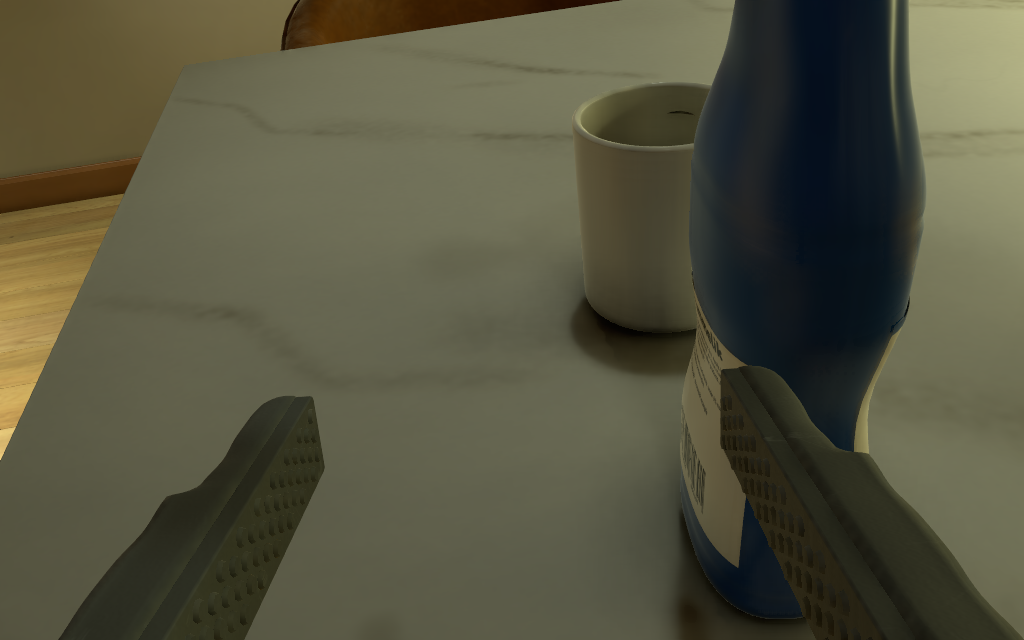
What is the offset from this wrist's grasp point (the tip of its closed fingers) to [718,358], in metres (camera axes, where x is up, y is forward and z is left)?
(0.010, 0.060, -0.056)

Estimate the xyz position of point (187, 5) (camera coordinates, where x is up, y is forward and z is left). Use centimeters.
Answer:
(84.7, 221.6, 87.3)

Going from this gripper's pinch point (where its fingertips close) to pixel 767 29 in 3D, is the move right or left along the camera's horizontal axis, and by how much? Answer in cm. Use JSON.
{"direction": "right", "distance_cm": 5.4}

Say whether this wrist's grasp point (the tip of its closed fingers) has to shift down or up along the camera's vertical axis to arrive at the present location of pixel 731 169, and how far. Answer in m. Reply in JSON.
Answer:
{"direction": "up", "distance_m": 0.055}

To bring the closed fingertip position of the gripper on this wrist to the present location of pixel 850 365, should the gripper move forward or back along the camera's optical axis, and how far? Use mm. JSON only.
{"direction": "forward", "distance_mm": 34}

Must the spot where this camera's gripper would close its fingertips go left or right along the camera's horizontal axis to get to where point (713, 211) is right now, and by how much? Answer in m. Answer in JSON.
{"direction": "right", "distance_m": 0.049}

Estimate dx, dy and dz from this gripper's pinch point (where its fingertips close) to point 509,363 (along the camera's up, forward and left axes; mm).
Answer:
(0, 215, 2)

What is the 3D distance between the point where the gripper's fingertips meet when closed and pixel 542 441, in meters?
0.173

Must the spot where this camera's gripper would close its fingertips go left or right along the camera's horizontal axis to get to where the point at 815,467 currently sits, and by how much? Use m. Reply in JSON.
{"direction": "right", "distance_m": 0.044}

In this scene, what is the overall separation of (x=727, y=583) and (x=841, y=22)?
170 mm

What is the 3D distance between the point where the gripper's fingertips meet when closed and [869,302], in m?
0.087

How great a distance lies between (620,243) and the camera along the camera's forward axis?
364 millimetres

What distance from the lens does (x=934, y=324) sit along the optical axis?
37.6 cm

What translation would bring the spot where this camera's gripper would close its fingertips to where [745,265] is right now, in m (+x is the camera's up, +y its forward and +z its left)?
(0.033, 0.028, -0.054)

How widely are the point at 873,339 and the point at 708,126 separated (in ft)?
0.217

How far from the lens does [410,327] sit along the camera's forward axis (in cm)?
41.3

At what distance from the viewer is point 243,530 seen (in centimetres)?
12.2

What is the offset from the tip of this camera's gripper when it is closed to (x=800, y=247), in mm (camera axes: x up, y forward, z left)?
(36, 15, -63)

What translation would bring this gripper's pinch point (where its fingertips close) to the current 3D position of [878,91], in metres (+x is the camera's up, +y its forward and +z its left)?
(0.068, 0.005, -0.075)

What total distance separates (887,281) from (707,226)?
45 millimetres
